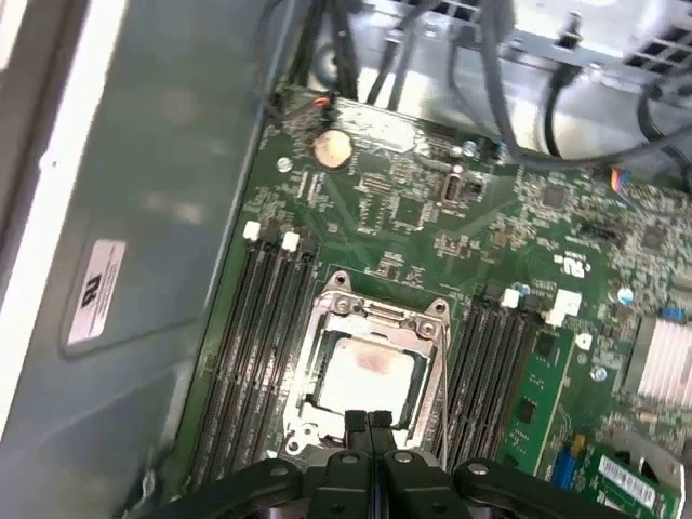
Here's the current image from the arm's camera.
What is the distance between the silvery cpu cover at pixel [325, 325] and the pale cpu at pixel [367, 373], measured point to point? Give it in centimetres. 3 cm
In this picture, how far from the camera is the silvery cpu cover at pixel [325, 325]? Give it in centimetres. 22 cm
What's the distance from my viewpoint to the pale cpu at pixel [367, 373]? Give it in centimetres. 22 cm
